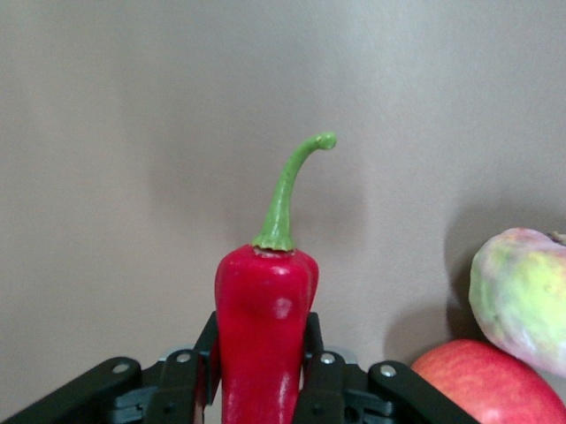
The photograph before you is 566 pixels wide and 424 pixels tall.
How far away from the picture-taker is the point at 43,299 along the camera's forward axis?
257 millimetres

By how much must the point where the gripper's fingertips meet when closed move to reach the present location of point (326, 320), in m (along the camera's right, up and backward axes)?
(0.037, -0.007, -0.063)

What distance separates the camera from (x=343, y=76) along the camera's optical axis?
0.22 meters

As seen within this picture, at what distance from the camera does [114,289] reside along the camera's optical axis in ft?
0.81

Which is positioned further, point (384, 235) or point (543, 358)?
point (384, 235)

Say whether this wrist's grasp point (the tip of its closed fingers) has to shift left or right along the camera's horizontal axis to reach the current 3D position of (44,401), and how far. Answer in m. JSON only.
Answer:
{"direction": "left", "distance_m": 0.056}

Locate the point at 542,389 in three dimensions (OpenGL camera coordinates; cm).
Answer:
(12.1, -8.2, -16.1)

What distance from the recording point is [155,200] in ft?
0.79

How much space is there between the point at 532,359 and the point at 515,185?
0.10 m

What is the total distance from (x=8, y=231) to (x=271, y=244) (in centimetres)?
24.3

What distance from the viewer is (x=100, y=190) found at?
24.6 cm

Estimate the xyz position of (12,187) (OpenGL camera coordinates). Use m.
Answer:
(-0.206, 0.021, -0.256)

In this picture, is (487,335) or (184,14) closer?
(487,335)

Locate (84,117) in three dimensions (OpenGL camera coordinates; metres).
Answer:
(-0.145, 0.070, -0.244)

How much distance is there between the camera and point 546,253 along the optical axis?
0.508ft

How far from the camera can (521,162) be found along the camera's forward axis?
0.20m

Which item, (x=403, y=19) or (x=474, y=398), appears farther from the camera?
(x=403, y=19)

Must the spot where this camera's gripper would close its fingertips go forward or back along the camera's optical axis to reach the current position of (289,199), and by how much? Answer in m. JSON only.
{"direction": "back", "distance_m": 0.019}

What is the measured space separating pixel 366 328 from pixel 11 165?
0.28m

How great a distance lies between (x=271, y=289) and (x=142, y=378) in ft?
0.17

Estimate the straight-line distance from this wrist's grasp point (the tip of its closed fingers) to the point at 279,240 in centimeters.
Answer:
6.4

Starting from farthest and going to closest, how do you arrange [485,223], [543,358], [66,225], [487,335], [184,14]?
[66,225]
[184,14]
[485,223]
[487,335]
[543,358]

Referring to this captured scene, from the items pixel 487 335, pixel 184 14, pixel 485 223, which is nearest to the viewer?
pixel 487 335

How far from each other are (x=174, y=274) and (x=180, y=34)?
16.5 cm

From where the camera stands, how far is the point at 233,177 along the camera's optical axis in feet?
0.76

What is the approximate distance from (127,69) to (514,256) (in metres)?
0.26

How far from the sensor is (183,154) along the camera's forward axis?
235 millimetres
